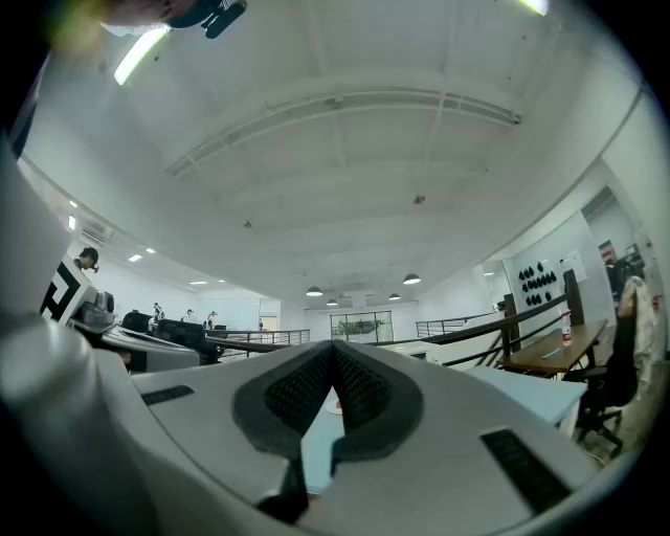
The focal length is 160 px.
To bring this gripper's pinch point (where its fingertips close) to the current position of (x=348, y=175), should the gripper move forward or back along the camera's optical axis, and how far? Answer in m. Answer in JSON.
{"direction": "forward", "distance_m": 2.463}

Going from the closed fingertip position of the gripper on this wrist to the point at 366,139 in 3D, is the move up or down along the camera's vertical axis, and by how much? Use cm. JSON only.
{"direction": "up", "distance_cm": 193.2}

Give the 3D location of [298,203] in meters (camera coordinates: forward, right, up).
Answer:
(3.112, -0.780, 1.293)

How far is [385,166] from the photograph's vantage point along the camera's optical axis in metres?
2.41

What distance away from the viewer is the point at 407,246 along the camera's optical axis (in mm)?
4532

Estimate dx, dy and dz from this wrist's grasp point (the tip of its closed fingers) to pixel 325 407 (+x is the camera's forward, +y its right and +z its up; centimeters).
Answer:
(50.1, -4.8, -62.9)

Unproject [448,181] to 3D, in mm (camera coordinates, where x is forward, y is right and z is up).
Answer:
(2556, 2240, 1687)

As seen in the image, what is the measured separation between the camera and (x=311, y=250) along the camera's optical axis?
458.8cm

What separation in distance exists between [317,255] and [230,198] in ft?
9.34

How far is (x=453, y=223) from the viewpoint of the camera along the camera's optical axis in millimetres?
3434

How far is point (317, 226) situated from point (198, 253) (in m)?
2.67

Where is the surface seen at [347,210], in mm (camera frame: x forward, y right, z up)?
(3370, 232, 1211)

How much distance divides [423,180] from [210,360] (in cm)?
384.4

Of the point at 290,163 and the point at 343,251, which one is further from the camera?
the point at 343,251

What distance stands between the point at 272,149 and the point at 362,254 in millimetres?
3652

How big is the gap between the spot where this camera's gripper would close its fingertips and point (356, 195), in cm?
325.7

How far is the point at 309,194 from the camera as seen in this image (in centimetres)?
290.6

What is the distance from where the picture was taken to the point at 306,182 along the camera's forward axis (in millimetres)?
2668

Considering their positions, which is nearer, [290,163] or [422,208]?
[290,163]

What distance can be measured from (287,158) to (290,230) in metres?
1.88

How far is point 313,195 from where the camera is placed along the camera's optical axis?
2936mm

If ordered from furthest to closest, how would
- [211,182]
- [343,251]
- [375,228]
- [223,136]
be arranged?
[343,251] > [375,228] > [211,182] > [223,136]

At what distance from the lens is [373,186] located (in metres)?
2.80

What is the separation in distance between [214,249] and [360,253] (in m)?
3.83

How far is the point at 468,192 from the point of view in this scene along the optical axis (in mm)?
2714

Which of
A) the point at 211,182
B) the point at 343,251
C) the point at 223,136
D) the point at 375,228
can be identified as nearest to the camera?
the point at 223,136

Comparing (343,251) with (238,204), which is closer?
(238,204)
